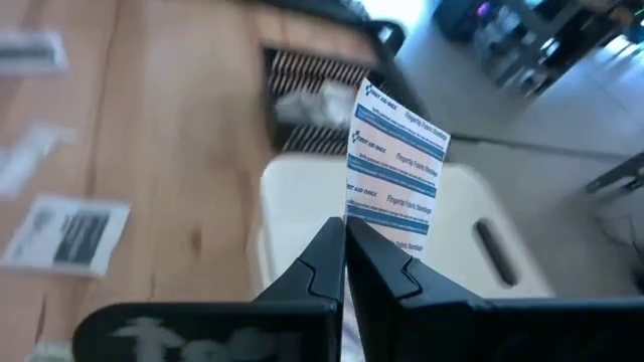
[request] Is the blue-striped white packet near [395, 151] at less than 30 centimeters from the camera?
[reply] yep
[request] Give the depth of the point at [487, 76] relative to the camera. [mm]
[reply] It's 2961 millimeters away.
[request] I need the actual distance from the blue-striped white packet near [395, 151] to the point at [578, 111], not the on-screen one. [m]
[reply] Approximately 4.113 meters.
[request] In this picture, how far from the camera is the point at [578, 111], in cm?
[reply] Roughly 327.0 centimeters from the viewpoint.
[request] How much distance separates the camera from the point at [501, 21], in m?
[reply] The camera is 3.042 meters from the point at [501, 21].
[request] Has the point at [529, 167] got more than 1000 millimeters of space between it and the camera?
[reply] yep
